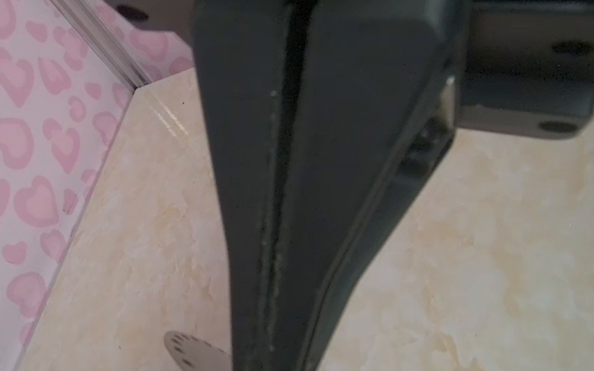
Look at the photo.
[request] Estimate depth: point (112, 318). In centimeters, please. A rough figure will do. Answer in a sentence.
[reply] Point (112, 318) is at a depth of 50 centimeters.
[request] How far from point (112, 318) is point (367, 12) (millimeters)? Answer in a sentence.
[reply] Point (112, 318) lies at a distance from point (367, 12) of about 513 millimeters.
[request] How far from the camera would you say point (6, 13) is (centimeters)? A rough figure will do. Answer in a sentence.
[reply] The estimated depth of point (6, 13) from the camera is 61 centimeters.
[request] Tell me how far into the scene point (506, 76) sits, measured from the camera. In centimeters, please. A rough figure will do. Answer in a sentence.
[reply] The depth of point (506, 76) is 11 centimeters.
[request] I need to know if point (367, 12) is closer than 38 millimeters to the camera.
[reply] nope
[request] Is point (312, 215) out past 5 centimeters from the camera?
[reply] yep
